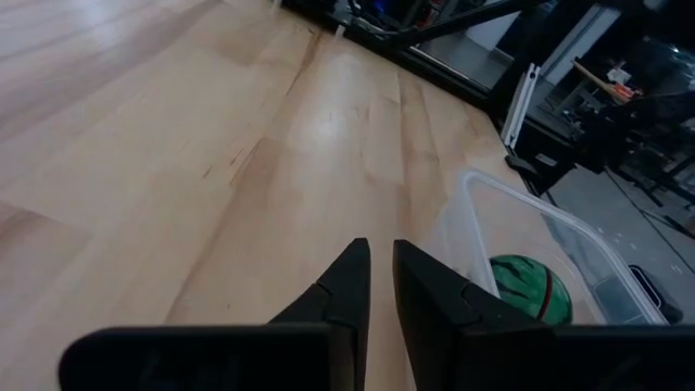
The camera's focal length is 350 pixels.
what move, relative to the hand itself, reaches the green striped watermelon ball at (532, 288)
A. left: 9.2 cm; up: 5.8 cm; forward: 7.1 cm
B. right: 9.2 cm; down: 5.8 cm; forward: 7.1 cm
C. right: 9.2 cm; up: 5.8 cm; forward: 7.1 cm
D. left: 9.2 cm; down: 5.8 cm; forward: 7.1 cm
Answer: B
